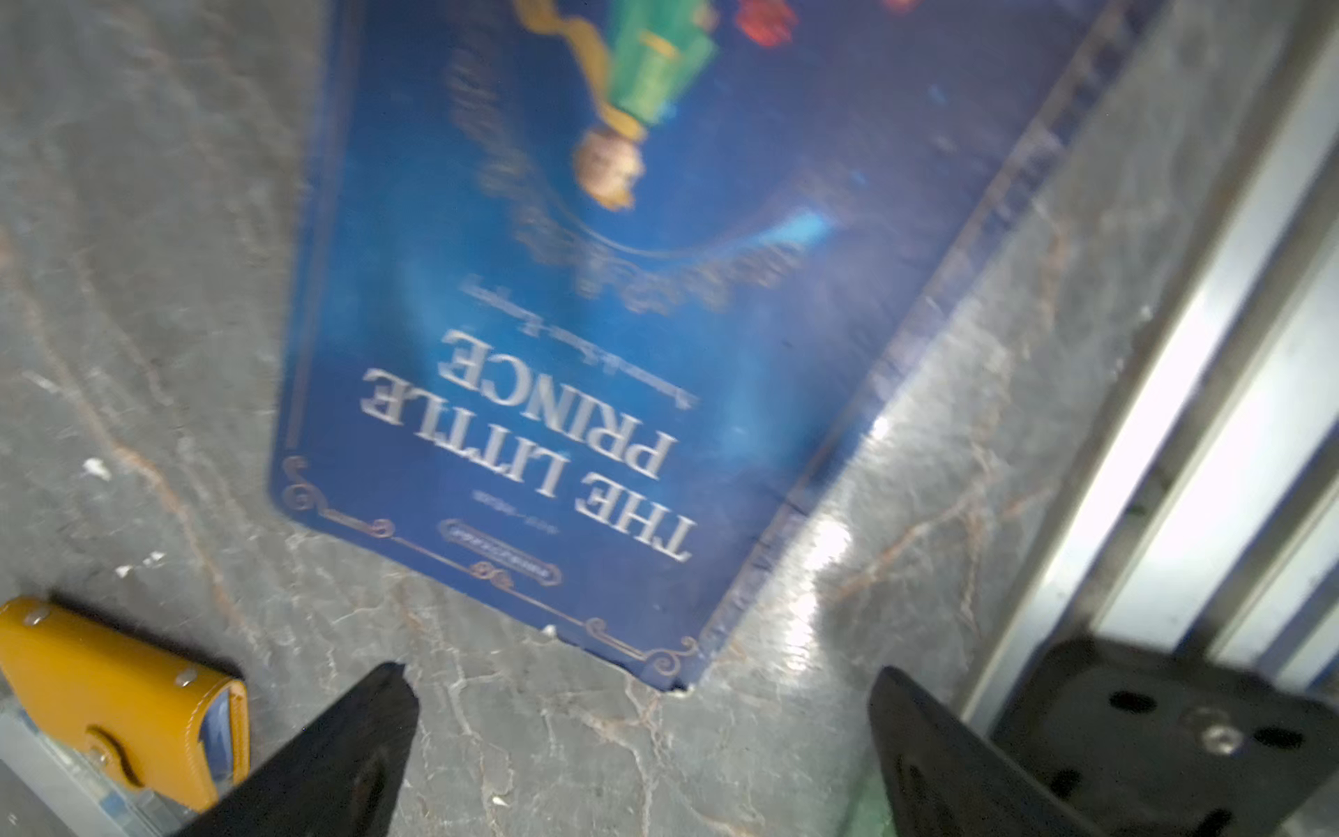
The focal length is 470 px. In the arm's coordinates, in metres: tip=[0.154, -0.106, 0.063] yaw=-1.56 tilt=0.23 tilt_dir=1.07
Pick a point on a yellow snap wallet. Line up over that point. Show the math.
Yellow snap wallet: at (150, 713)
Spot straight below the gripper: (669, 543)
Error right in the picture ≈ -0.216 m
Error up in the picture ≈ -0.098 m
Picture right, in the arm's axes = (cos(yaw), sin(yaw)) = (cos(-1.56), sin(-1.56)) = (0.011, -1.000)
Picture up, in the arm's axes = (-sin(yaw), cos(yaw)) = (1.000, 0.011)
Move = error right × picture right + error up × picture up = -0.216 × (0.011, -1.000) + (-0.098) × (1.000, 0.011) = (-0.100, 0.215) m
Goal = tip + move = (0.154, -0.106) + (-0.100, 0.215) = (0.054, 0.109) m
Length of the move = √((-0.100)² + 0.215²) = 0.237 m
Lined up to begin with (within 0.02 m)? 0.237 ≥ 0.02, so no
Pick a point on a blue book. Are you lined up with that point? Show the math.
Blue book: at (657, 219)
Spot straight below the gripper: (669, 543)
Error right in the picture ≈ -0.004 m
Error up in the picture ≈ 0.082 m
Picture right, in the arm's axes = (cos(yaw), sin(yaw)) = (cos(-1.56), sin(-1.56)) = (0.011, -1.000)
Picture up, in the arm's axes = (-sin(yaw), cos(yaw)) = (1.000, 0.011)
Move = error right × picture right + error up × picture up = -0.004 × (0.011, -1.000) + 0.082 × (1.000, 0.011) = (0.082, 0.005) m
Goal = tip + move = (0.154, -0.106) + (0.082, 0.005) = (0.236, -0.101) m
Length of the move = √(0.082² + 0.005²) = 0.082 m
Lined up (within 0.02 m)? 0.082 ≥ 0.02, so no
